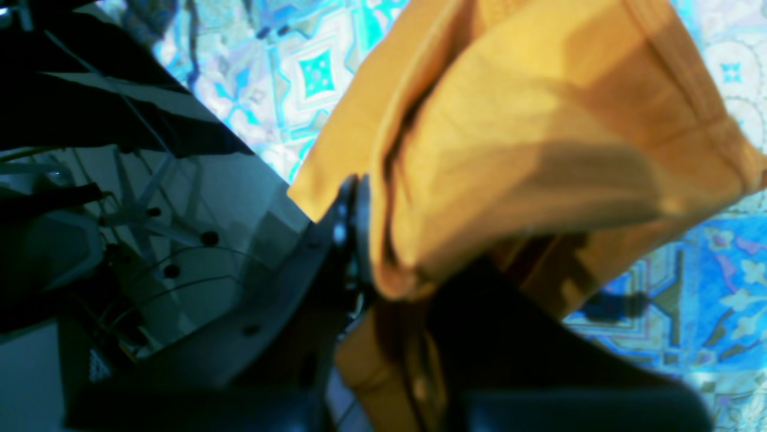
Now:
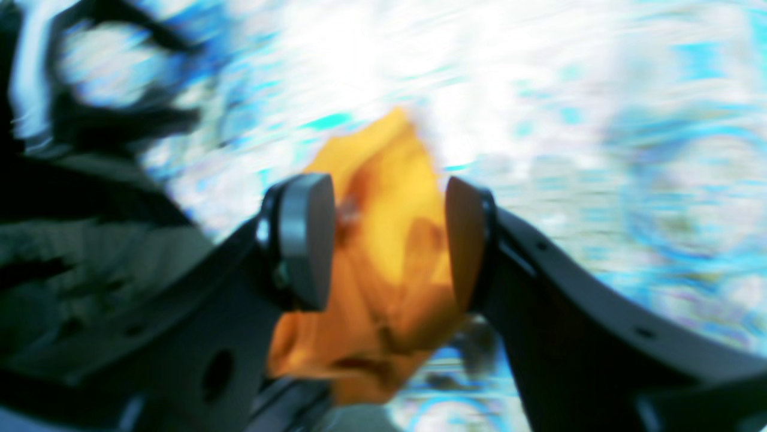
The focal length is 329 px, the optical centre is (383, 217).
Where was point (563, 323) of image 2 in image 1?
on the gripper
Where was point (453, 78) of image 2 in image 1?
out of view
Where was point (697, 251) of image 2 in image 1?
out of view
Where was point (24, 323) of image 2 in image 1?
[57, 255]
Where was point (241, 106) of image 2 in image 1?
out of view
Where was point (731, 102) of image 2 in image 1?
out of view
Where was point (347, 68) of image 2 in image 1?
out of view
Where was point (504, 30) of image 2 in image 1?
out of view
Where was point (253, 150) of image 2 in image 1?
[295, 30]
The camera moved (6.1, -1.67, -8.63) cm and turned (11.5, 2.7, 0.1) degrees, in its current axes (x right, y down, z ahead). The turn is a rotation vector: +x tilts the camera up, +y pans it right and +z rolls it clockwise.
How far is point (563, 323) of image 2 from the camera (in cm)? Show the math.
In image 1: it moves with the camera, so can't triangulate
Depth by eye ≈ 6.3 cm
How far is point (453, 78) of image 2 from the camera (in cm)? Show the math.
In image 1: out of view, so can't triangulate
Depth by eye ≈ 26.1 cm
